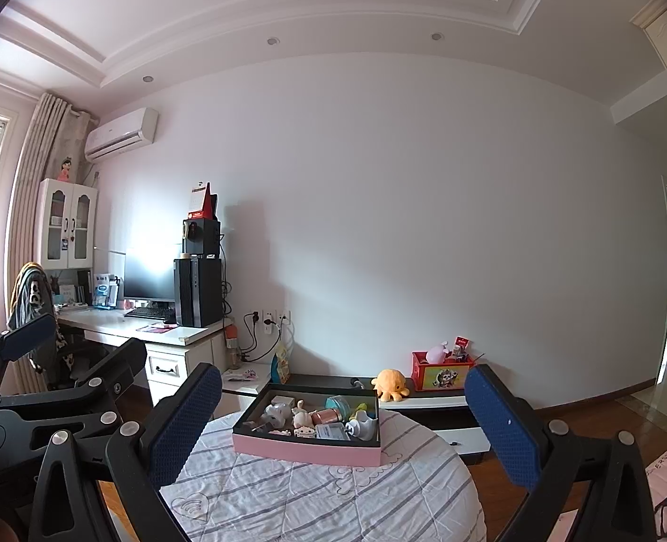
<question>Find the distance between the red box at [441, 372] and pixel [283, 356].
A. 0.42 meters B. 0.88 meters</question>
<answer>B</answer>
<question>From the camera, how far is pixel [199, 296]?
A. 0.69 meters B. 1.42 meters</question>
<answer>B</answer>
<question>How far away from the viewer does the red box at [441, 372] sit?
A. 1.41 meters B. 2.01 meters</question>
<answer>A</answer>
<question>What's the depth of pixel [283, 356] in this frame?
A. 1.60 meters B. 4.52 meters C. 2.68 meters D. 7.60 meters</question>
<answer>A</answer>
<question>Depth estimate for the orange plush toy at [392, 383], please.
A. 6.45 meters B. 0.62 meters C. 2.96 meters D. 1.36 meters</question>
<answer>D</answer>
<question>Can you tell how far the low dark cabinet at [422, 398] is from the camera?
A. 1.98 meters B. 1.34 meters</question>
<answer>B</answer>
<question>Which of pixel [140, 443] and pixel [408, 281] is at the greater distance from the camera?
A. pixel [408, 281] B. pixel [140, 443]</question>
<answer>A</answer>
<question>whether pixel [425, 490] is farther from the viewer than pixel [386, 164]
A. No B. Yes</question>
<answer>A</answer>
